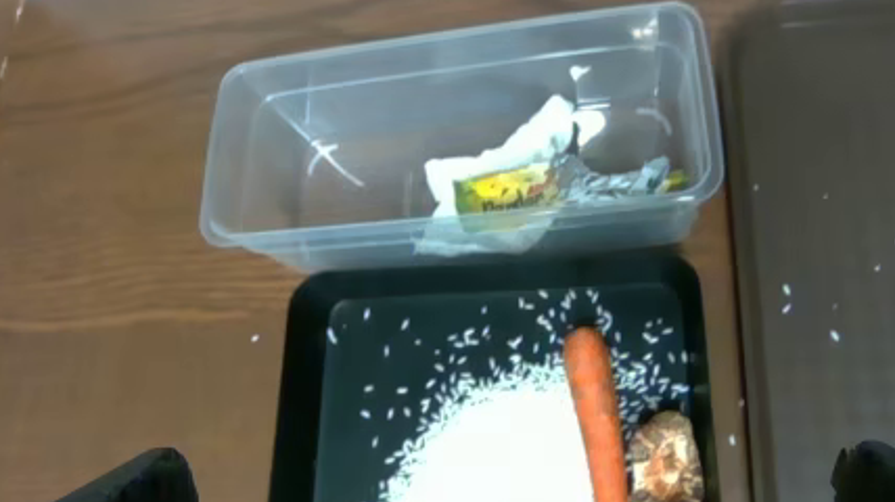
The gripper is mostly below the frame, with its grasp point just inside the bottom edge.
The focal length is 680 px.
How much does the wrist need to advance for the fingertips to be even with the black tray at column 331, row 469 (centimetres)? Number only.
26.7
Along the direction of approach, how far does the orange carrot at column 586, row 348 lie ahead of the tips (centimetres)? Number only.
27.7
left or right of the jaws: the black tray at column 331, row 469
left
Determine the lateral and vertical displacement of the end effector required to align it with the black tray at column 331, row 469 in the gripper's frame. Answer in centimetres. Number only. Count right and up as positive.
(-12.2, -26.3)
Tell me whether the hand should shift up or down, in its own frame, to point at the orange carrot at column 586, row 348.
down
